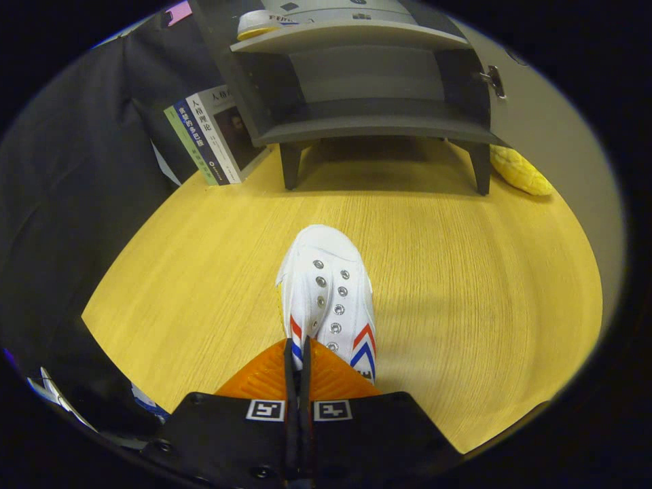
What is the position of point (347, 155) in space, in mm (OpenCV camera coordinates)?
(46, -202, 406)

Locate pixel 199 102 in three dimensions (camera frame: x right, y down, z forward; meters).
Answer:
(-0.209, -0.291, 0.263)

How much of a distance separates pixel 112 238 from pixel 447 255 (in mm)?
941

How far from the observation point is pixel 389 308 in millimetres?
193

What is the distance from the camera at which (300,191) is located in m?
0.341

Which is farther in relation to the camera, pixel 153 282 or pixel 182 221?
pixel 182 221

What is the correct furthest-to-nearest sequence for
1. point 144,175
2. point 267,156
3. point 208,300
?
1. point 144,175
2. point 267,156
3. point 208,300

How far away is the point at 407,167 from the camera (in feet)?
1.142

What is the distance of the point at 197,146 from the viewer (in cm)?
33.8

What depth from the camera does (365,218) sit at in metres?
0.278

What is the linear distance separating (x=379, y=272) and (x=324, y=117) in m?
0.264

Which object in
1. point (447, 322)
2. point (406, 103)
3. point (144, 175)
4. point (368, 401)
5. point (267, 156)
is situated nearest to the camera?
point (368, 401)

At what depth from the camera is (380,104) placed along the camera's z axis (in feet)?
1.023

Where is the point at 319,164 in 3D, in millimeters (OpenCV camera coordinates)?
(-9, -174, 394)

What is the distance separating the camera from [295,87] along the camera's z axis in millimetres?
355

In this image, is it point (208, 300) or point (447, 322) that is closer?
point (447, 322)

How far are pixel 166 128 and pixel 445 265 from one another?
923mm

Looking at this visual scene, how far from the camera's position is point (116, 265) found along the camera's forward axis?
31.3 centimetres

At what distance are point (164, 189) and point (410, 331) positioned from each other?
92.4 centimetres

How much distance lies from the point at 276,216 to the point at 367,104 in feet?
0.955

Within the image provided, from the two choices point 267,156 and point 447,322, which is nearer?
point 447,322

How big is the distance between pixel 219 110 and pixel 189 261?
0.320 meters

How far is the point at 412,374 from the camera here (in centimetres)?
14.7
